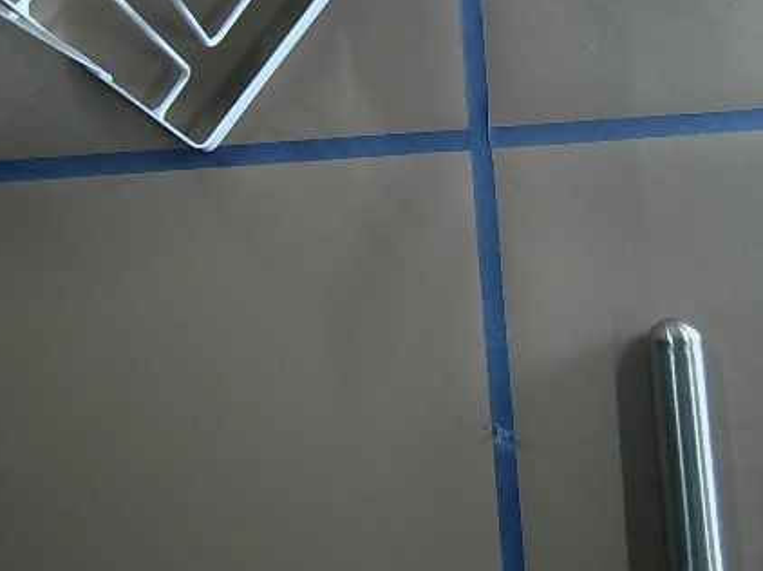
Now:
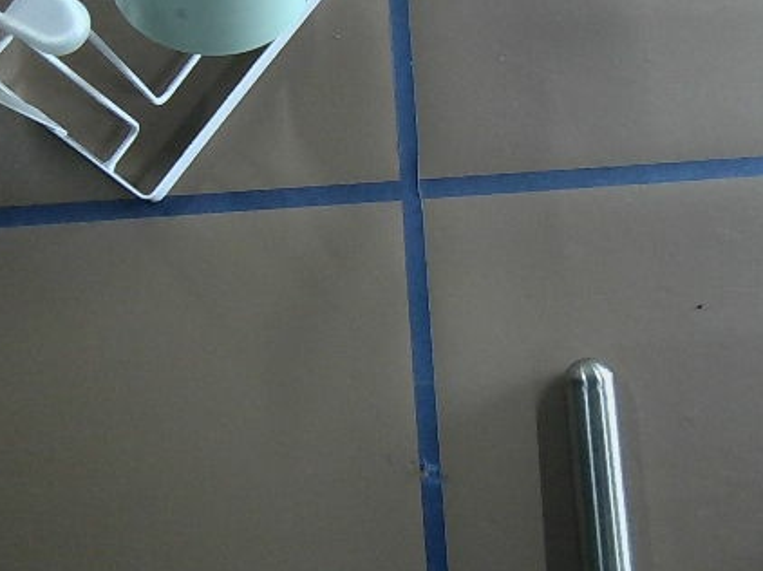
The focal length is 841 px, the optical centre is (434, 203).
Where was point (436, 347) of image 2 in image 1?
[509, 307]
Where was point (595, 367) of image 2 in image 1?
[682, 327]
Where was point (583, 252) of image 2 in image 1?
[665, 205]
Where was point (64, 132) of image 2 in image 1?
[109, 77]
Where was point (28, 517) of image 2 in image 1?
[80, 485]
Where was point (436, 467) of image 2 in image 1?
[510, 432]
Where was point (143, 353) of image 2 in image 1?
[198, 312]
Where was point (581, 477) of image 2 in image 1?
[665, 444]
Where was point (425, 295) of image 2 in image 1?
[497, 251]
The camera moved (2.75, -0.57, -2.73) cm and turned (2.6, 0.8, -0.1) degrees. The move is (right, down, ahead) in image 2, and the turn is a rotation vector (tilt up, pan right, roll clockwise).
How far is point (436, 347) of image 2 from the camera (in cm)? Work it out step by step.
In image 1: (509, 307)
Lens distortion: small
Without the rotation = (509, 307) rotated by (-2.6, -0.8, 0.1) degrees = (497, 346)
Shift in x = 497 − 436 = 61 px
Pixels from centre = 497 − 434 = 63 px
Depth = (focal length × move right − pixels from centre × move ahead) ÷ shift = (841 × 2.75 − 63 × (-2.73)) ÷ 61 = (2312.75 − (-171.99)) ÷ 61 = 2484.74 ÷ 61 = 40.7 cm
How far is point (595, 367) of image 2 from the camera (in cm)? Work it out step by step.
In image 1: (682, 327)
Lens distortion: small
Without the rotation = (682, 327) rotated by (-2.6, -0.8, 0.1) degrees = (671, 366)
Shift in x = 671 − 595 = 76 px
Pixels from centre = 671 − 434 = 237 px
Depth = (focal length × move right − pixels from centre × move ahead) ÷ shift = (841 × 2.75 − 237 × (-2.73)) ÷ 76 = (2312.75 − (-647.01)) ÷ 76 = 2959.76 ÷ 76 = 38.9 cm
